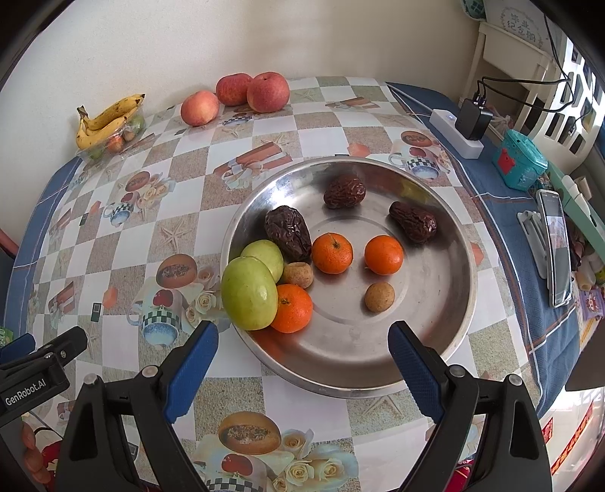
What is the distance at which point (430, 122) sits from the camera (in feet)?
1.074

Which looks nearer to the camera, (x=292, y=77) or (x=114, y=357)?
(x=114, y=357)

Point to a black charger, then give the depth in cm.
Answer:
(474, 120), 23.1 cm

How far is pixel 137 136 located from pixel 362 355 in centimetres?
57.9

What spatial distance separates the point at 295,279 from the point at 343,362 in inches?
3.08

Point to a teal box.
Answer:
(524, 159)

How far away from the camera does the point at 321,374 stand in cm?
15.2

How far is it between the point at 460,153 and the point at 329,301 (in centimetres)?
33.2

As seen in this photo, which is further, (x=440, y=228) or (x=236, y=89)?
(x=236, y=89)

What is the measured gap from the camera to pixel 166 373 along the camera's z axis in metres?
0.066

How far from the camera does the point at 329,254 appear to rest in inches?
7.38

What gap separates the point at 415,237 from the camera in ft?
0.671

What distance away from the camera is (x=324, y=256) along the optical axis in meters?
0.189

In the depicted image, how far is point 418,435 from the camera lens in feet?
0.435

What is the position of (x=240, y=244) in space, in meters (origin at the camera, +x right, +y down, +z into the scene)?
(-0.054, -0.014, 0.200)

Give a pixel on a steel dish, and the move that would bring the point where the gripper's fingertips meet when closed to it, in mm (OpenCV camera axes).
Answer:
(450, 303), offset (134, 3, 48)

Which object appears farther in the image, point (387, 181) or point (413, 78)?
point (413, 78)

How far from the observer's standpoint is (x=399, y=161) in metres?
0.267

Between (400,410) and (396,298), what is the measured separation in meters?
0.099

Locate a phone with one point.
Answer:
(556,246)

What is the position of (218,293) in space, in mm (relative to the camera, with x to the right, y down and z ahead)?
(-77, 31, 205)
